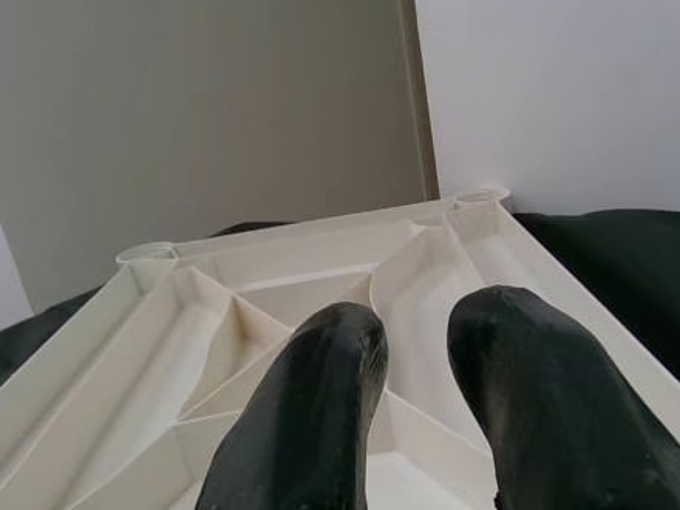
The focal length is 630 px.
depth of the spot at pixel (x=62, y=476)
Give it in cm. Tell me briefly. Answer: 32.6 cm from the camera.
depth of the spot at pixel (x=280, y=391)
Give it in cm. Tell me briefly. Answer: 7.1 cm from the camera.
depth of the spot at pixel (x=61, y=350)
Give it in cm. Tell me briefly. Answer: 41.8 cm from the camera.
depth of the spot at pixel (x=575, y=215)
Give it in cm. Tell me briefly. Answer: 54.1 cm from the camera.
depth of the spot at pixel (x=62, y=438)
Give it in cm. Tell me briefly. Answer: 34.1 cm from the camera.
